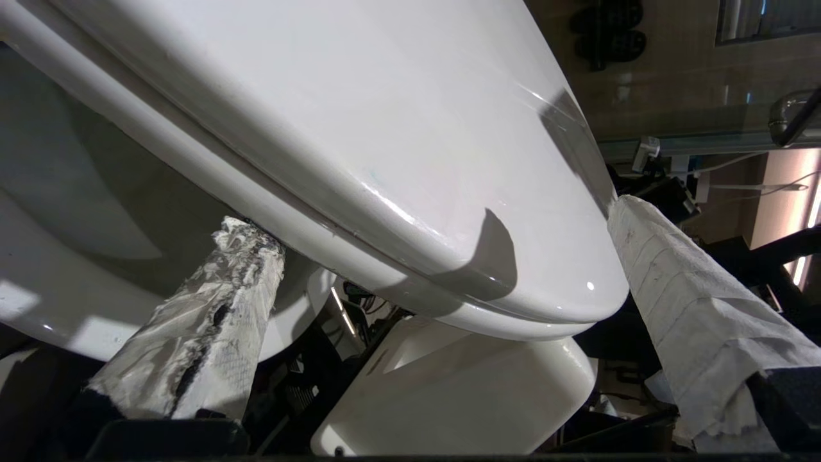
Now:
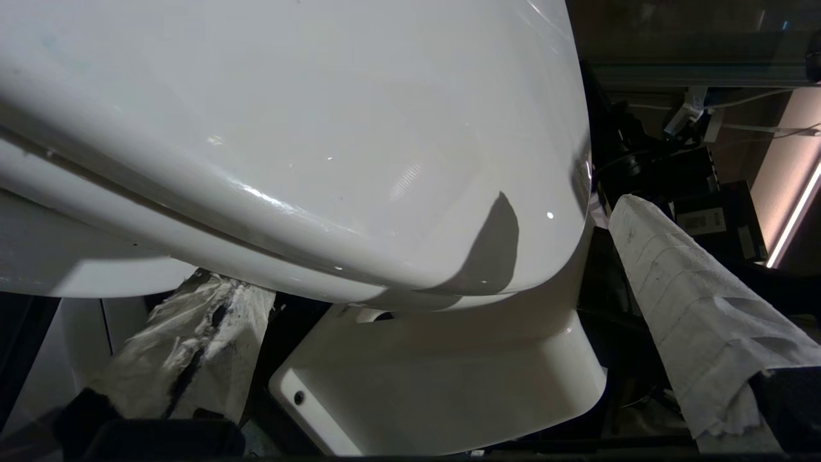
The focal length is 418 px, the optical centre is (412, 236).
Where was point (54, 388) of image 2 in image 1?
out of view
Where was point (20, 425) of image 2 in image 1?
out of view
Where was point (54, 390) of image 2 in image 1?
out of view
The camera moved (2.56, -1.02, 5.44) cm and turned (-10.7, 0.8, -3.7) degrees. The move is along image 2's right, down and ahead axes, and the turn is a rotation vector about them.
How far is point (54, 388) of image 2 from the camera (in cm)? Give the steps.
In image 1: out of view, so can't triangulate
Estimated depth ≈ 37.0 cm
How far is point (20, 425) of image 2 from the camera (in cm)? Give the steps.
In image 1: out of view, so can't triangulate
Estimated depth ≈ 35.1 cm
